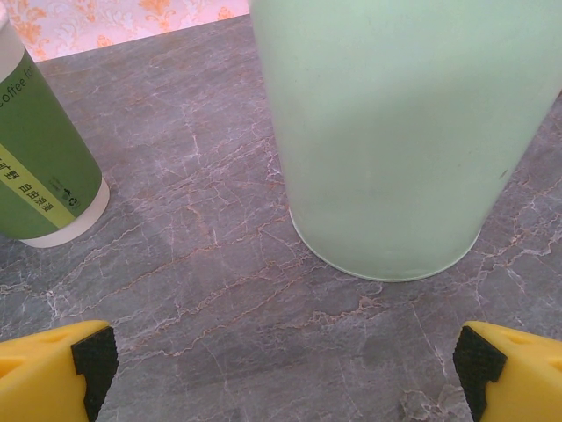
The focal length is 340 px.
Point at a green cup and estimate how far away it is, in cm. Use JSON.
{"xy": [410, 105], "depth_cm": 8.9}
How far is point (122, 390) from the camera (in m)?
0.150
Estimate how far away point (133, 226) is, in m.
0.208
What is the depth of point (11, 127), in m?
0.150
